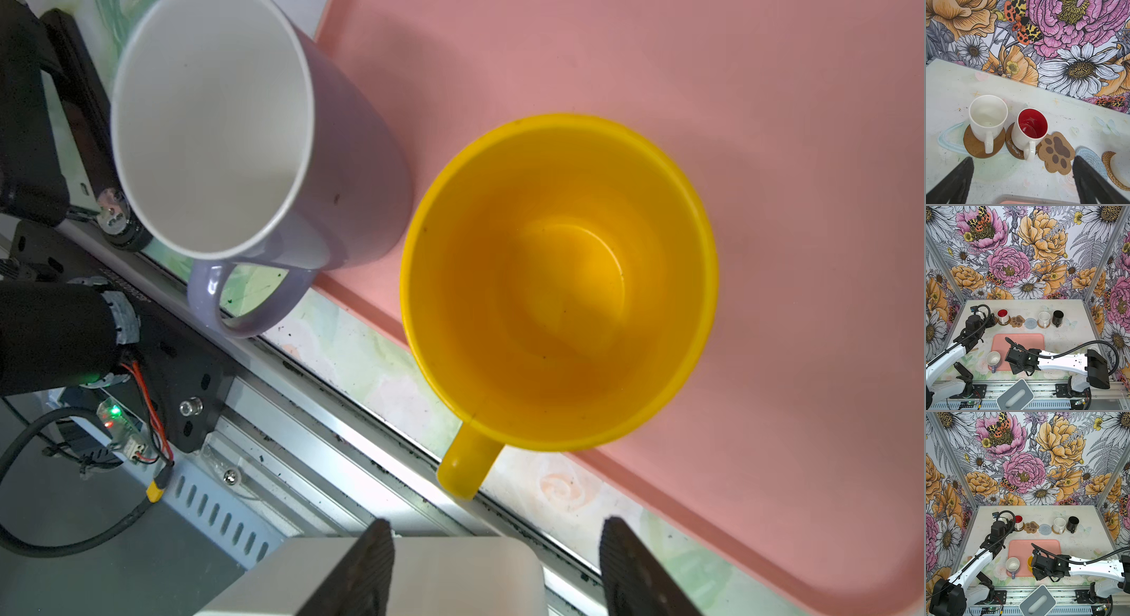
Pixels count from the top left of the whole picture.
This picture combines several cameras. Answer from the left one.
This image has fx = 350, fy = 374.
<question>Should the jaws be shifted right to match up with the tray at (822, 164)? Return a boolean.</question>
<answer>true</answer>
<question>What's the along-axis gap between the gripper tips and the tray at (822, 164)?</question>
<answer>11.0 centimeters</answer>
